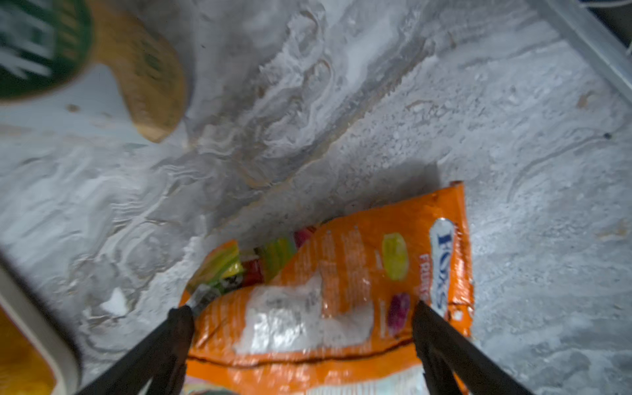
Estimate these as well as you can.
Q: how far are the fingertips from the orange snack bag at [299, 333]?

0.7 cm

